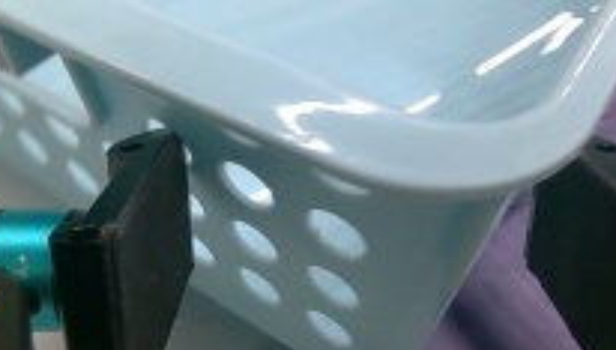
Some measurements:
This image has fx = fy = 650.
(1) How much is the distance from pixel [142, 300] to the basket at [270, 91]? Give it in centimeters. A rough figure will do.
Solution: About 3 cm.
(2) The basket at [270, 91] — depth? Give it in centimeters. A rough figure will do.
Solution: About 8 cm.
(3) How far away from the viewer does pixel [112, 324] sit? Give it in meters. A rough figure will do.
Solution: About 0.07 m.
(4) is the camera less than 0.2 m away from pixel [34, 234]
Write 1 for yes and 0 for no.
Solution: 1
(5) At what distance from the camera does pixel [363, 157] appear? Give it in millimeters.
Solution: About 73 mm.
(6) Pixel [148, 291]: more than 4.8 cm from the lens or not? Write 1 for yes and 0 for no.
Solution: 1
